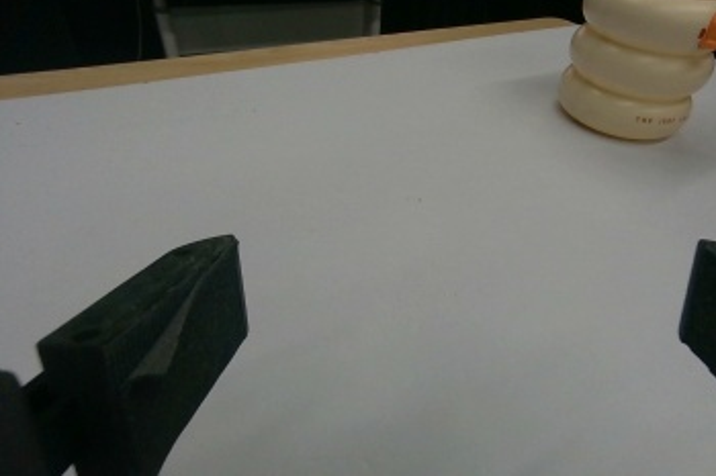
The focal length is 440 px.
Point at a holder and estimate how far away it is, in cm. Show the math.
Position in the image: (643, 64)
Opposite edges: (575, 35), (708, 75)
Size in the image = sqrt((708 - 575)^2 + (75 - 35)^2) = 139 px
True size ≈ 9.5 cm
Distance from the camera = focal length * true size / size in the image = 440 * 9.5 / 139 = 30.1 cm
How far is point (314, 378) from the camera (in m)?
0.16
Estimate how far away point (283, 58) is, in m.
0.43
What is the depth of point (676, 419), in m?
0.17
